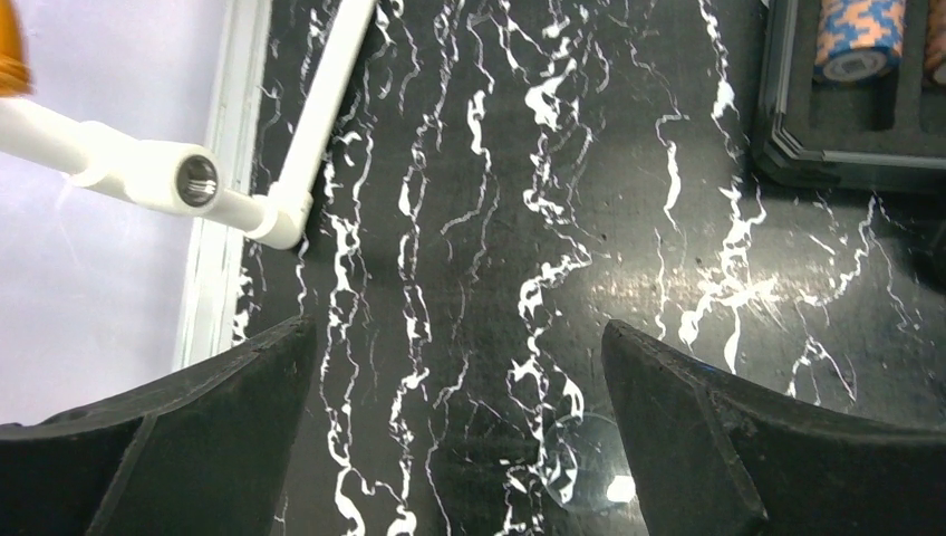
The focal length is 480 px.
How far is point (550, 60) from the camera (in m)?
0.373
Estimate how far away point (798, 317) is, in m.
0.300
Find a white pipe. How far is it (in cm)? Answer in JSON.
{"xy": [40, 136], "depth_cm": 20.6}
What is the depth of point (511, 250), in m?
0.355
